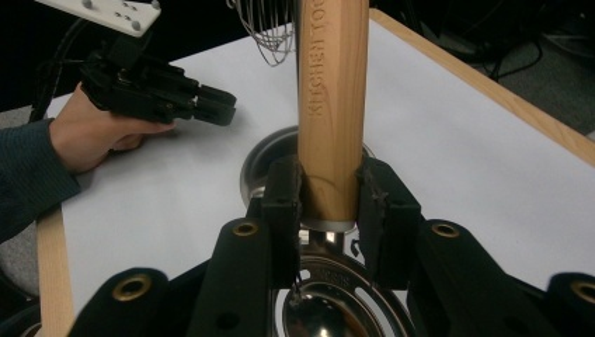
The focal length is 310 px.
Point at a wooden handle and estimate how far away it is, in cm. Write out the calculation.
Location: (333, 18)
Edge pixels: (299, 113), (362, 115)
Apparent size = sqrt((362 - 299)^2 + (115 - 113)^2) = 63 px
Real size ≈ 2.0 cm
Depth = focal length * real size / apparent size = 310 * 2.0 / 63 = 9.8 cm
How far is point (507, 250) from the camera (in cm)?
26.8
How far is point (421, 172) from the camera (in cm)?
32.2
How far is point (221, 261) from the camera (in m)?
0.06
